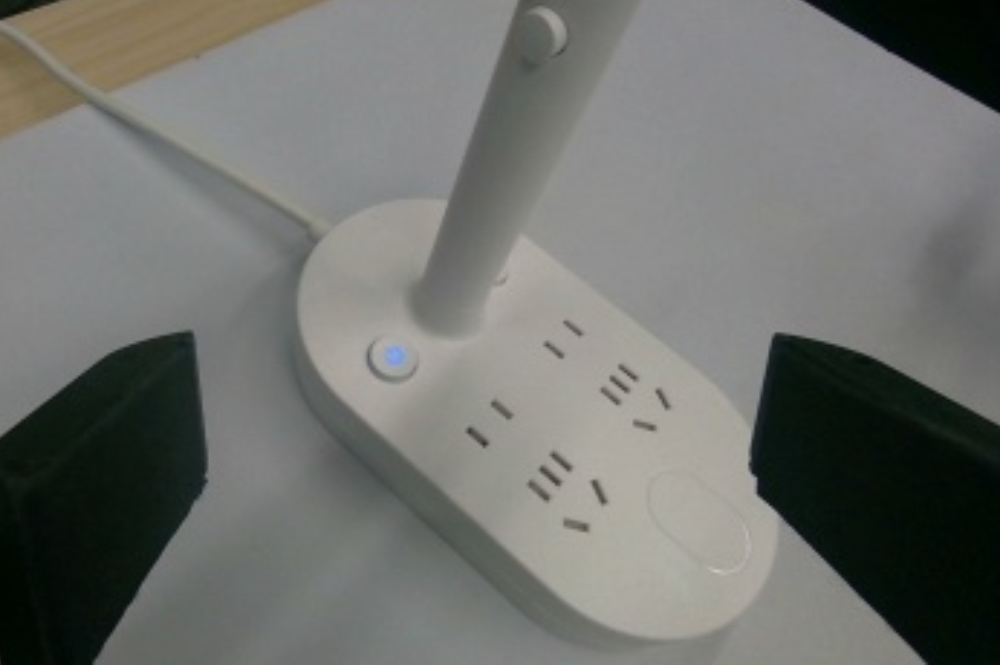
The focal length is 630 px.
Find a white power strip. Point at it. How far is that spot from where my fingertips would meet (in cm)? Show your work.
Where the fingertips would meet: at (472, 360), depth ≈ 11.4 cm
White power strip: at (547, 435), depth ≈ 19.8 cm
Ahead = object depth − fingertip depth = 19.8 − 11.4 = 8.4 cm
Right of the fingertips ≈ 3.1 cm
Down from the fingertips ≈ 2.9 cm
Total distance = √(ahead² + right² + down²) = √(8.4² + 3.1² + 2.9²) = 9.4 cm
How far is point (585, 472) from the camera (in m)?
0.19
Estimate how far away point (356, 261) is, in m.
0.22
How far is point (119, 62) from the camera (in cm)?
31.2
